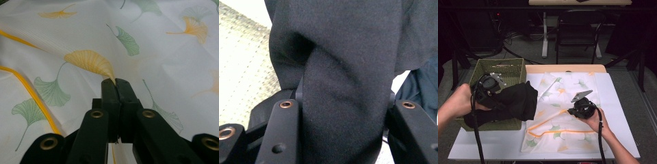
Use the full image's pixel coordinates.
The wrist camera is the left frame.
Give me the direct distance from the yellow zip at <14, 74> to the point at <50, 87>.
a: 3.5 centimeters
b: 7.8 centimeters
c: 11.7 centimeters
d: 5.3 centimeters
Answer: d: 5.3 centimeters
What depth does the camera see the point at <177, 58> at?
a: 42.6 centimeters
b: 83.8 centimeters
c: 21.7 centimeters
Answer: c: 21.7 centimeters
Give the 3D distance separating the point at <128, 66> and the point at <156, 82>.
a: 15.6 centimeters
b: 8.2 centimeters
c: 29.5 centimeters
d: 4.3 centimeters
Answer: d: 4.3 centimeters
